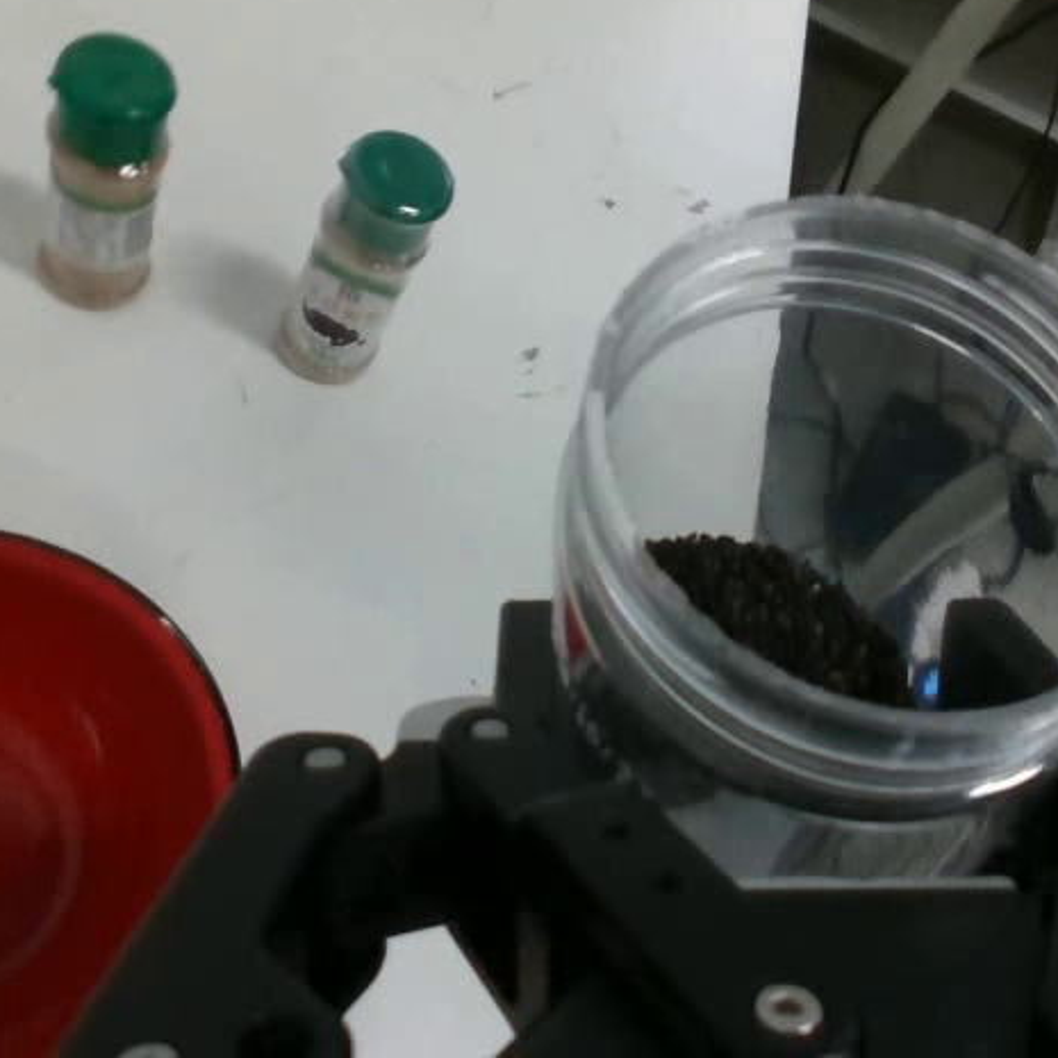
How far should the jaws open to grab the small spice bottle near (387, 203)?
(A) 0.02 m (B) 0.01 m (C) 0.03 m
(C) 0.03 m
